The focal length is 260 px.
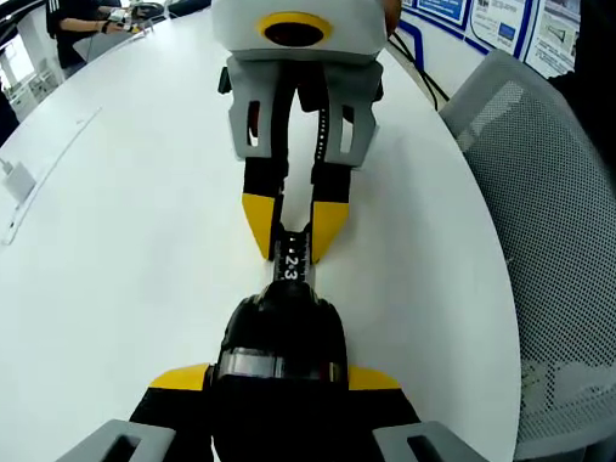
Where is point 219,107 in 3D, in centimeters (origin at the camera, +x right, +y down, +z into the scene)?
(-11.2, -16.5, 29.7)

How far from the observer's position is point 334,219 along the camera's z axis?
16.0 cm

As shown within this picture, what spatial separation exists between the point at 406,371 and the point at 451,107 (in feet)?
1.139

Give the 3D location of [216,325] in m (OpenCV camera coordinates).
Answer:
(-0.063, 0.065, 0.162)

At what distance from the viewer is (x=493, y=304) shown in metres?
0.179

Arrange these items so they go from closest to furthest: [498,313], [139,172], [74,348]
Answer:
[74,348] < [498,313] < [139,172]

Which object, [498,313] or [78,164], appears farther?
[78,164]

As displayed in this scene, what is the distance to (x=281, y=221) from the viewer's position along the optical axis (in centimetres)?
20.8

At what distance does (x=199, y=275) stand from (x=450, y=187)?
25.3cm

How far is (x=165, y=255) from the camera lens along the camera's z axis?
0.612 ft

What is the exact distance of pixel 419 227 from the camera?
0.701 ft

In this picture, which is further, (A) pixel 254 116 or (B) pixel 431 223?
(B) pixel 431 223

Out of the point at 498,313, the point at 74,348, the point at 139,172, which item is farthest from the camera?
the point at 139,172

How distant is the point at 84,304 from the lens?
0.153 m

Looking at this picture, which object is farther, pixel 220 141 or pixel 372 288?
pixel 220 141

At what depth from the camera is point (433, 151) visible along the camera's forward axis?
0.268 meters

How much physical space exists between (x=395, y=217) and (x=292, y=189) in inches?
3.71

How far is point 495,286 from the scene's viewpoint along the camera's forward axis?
18.8 cm

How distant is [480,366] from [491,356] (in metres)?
0.015

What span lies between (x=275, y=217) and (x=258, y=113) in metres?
0.067

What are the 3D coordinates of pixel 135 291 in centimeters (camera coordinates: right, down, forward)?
(-13.7, 4.6, 16.8)

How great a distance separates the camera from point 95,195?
0.213 meters

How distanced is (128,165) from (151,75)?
0.316 metres
